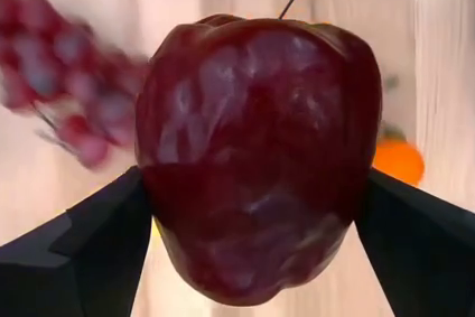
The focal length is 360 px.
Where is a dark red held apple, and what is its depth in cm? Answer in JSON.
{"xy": [257, 156], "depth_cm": 7.7}
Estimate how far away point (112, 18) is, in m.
0.23
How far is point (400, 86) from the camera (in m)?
0.24
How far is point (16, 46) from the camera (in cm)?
18.5
